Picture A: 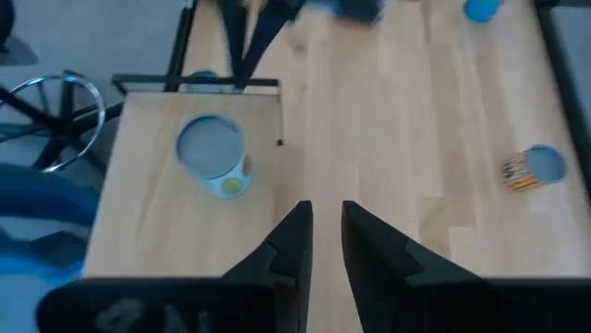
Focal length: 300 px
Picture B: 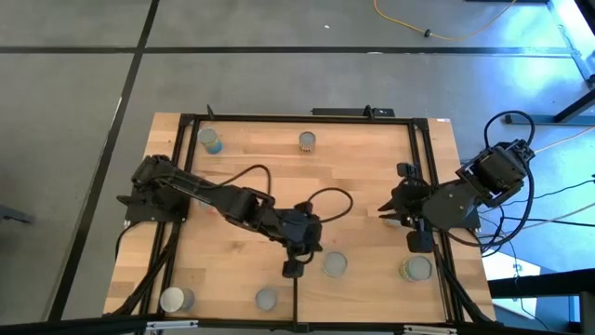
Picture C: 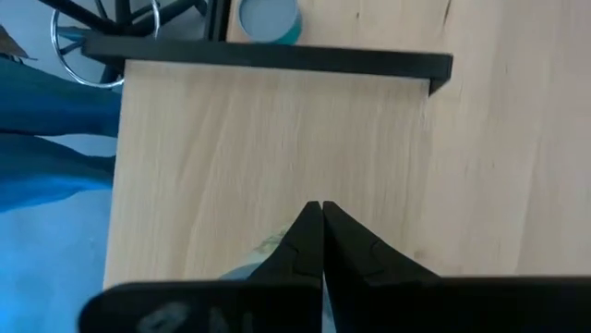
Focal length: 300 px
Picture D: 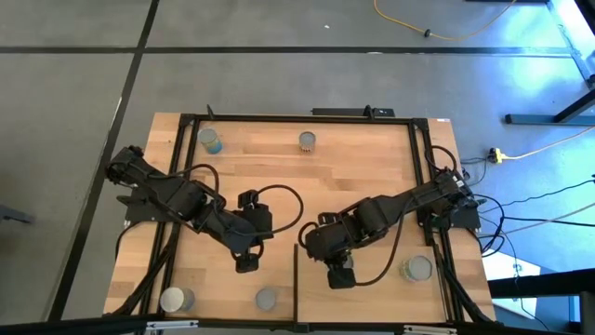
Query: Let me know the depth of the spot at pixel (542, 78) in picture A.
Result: I'd estimate 577 millimeters.
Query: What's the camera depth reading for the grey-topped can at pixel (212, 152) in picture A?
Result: 274 millimeters or so.
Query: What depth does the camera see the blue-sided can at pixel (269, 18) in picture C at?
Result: 300 millimeters or so.
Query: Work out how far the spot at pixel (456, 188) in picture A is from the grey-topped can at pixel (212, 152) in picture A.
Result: Straight line: 418 millimeters.
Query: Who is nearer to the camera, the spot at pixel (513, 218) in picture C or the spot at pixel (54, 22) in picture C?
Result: It looks like the spot at pixel (513, 218) in picture C is nearer.
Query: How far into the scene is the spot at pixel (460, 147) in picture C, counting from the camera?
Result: It's 294 millimeters away.
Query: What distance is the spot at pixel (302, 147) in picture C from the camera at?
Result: Somewhere near 176 millimeters.
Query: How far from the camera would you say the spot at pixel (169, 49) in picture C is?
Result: The depth is 159 millimeters.
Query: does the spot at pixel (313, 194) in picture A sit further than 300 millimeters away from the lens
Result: Yes
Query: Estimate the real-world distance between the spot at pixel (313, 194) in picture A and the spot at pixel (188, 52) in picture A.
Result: I get 370 millimeters.
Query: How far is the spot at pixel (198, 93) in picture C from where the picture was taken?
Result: I'd estimate 189 millimeters.
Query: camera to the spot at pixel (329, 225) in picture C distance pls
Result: The depth is 84 millimeters.
